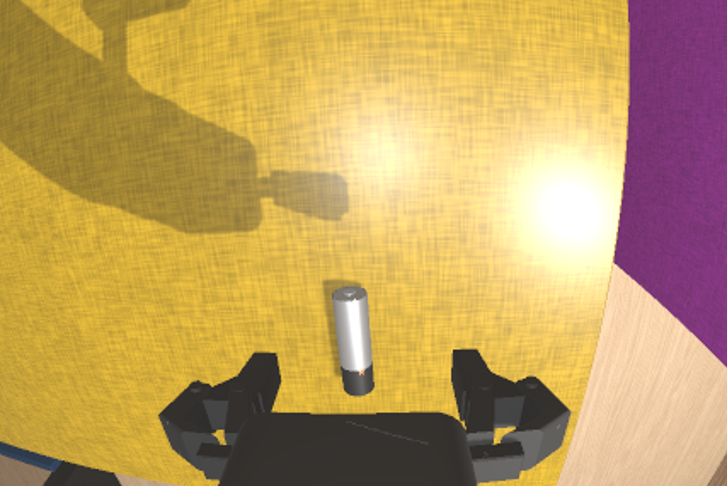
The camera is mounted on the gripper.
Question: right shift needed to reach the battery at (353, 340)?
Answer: no

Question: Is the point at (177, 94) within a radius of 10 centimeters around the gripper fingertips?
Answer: no

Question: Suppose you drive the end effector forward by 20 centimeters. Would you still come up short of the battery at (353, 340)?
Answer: no

